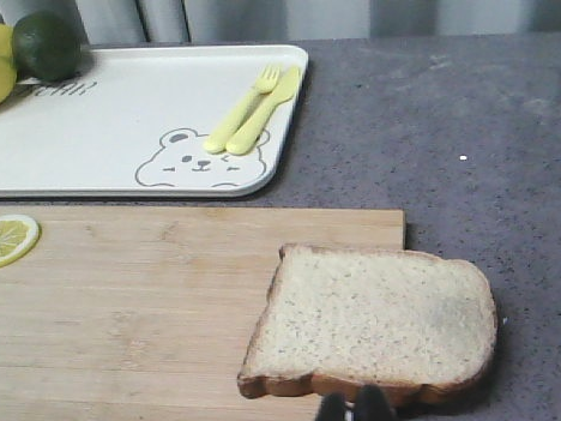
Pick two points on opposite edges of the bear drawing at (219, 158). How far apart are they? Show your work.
True size ≈ 10.2 cm
Endpoints: (152, 157), (262, 160)
Size in pixels = √((262 − 152)² + (160 − 157)²) = 110 px
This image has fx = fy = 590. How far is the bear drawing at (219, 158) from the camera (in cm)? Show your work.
Depth = focal length × true size / size in pixels = 590 × 10.2 / 110 = 54.7 cm
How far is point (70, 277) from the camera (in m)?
0.410
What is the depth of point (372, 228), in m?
0.422
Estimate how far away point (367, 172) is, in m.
0.501
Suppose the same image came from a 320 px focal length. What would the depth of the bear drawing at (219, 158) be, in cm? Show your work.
Depth = focal length × true size / size in pixels = 320 × 10.2 / 110 = 29.7 cm
